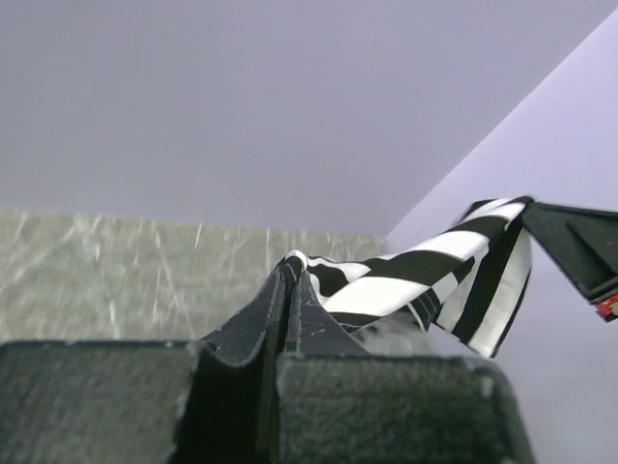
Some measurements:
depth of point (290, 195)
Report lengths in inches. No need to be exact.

Maybe 30 inches.

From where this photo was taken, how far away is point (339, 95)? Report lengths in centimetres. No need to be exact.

Approximately 60 centimetres.

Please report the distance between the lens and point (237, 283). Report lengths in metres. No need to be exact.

About 0.71 metres.

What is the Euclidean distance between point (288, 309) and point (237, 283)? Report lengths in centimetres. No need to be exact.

Looks like 62 centimetres.

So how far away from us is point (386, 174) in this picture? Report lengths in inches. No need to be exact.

Depth: 32 inches.

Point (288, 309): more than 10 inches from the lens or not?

no

